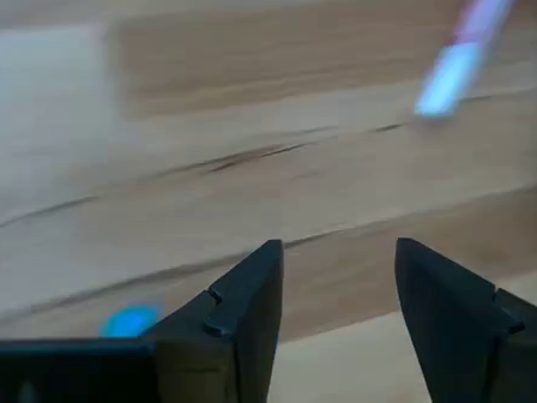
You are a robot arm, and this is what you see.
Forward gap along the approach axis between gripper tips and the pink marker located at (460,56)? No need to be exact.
3 inches more.
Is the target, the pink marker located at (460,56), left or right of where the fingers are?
That's right.
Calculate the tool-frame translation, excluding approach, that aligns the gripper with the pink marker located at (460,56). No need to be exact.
Go 2 inches to the right and 2 inches up.
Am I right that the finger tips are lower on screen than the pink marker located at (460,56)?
Yes.
